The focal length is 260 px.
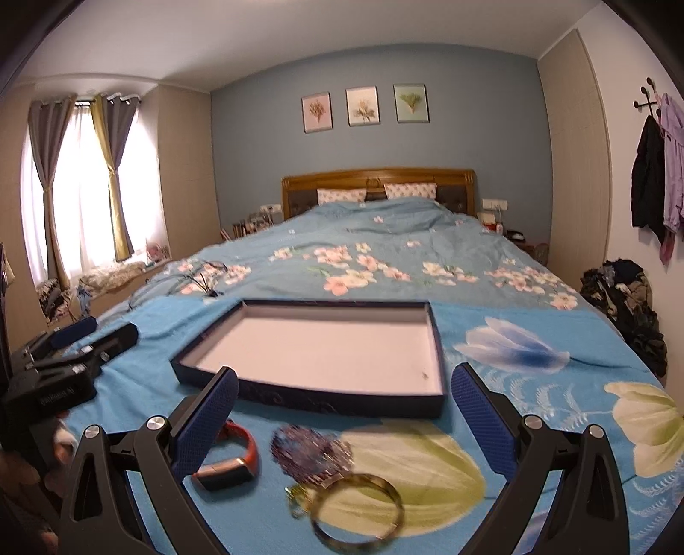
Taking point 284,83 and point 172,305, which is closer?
point 172,305

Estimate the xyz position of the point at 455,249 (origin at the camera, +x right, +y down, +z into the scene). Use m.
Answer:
(0.494, -0.205, 1.080)

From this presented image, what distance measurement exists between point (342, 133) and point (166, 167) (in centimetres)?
175.4

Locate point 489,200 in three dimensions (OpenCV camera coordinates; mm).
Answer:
(1328, -866, 2018)

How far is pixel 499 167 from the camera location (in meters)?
1.859

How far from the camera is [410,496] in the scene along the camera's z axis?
0.459 feet

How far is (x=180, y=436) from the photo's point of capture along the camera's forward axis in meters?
0.061

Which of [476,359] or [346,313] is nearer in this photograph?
[476,359]

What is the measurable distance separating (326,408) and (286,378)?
7.7 centimetres

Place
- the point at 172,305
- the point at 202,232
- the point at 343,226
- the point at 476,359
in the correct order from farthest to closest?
the point at 202,232 > the point at 343,226 > the point at 172,305 > the point at 476,359

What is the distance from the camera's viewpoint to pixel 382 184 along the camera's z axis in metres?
2.141

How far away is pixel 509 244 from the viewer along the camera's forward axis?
1.101 metres

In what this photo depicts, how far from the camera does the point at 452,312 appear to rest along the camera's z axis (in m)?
0.374

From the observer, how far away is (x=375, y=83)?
1.826 meters

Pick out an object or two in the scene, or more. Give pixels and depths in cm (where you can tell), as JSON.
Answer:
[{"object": "gold bangle", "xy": [357, 512]}, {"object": "orange wristband", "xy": [240, 459], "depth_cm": 15.2}, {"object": "purple bead bracelet", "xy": [309, 452]}]

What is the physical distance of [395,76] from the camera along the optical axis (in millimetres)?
1751

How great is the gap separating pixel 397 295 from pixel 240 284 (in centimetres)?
47.1

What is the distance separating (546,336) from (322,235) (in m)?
1.048
